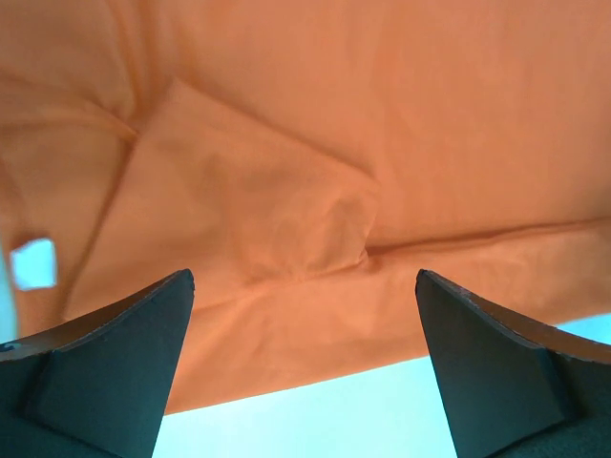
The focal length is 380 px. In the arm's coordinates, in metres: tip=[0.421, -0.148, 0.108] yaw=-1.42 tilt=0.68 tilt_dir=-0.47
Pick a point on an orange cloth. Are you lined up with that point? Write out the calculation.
Orange cloth: at (310, 152)
Going straight down, the gripper lands at: (235, 217)
Error right in the picture ~ 0.049 m
Error up in the picture ~ 0.037 m
Picture right, in the arm's axes = (cos(yaw), sin(yaw)) = (cos(-1.42), sin(-1.42)) = (0.150, -0.989)
Picture up, in the arm's axes = (-sin(yaw), cos(yaw)) = (0.989, 0.150)
Move = error right * picture right + error up * picture up = 0.049 * (0.150, -0.989) + 0.037 * (0.989, 0.150) = (0.044, -0.043) m
New position = tip + move = (0.421, -0.148) + (0.044, -0.043) = (0.465, -0.191) m
Length of the move = sqrt(0.044**2 + (-0.043)**2) = 0.062 m
Lined up (within 0.02 m)? 0.062 >= 0.02, so no
